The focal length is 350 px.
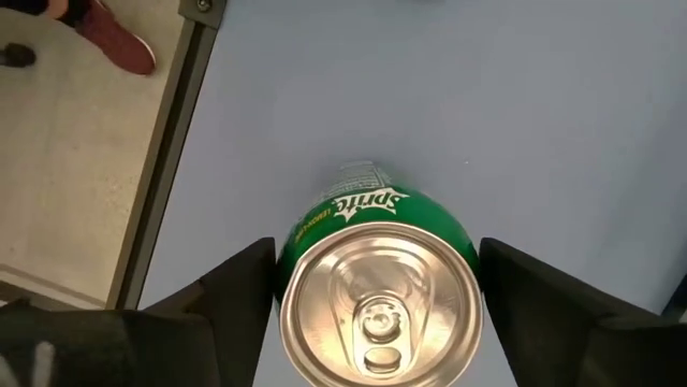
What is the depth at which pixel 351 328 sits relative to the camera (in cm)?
9.1

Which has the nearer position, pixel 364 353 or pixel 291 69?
pixel 364 353

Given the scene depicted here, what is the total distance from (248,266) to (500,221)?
0.532 feet

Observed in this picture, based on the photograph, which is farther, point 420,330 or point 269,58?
point 269,58

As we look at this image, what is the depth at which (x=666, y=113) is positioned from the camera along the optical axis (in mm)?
190

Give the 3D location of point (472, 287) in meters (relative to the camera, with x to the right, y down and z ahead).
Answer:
(0.033, 0.024, 0.090)

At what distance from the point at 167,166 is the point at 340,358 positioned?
159mm

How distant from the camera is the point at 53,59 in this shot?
0.779 meters

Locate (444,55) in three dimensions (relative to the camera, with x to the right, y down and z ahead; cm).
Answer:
(5.2, -7.5, 18.6)

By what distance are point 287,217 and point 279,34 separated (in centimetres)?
10.0

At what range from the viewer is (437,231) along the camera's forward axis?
0.091 metres

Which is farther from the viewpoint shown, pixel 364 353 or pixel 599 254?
pixel 599 254

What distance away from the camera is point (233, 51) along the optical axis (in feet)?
0.618

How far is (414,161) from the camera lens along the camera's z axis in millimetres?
195

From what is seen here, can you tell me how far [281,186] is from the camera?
0.650 feet

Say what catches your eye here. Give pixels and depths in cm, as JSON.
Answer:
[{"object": "green soda can", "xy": [378, 290], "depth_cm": 9.0}]

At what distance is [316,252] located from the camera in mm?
90

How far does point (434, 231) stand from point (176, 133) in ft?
0.543
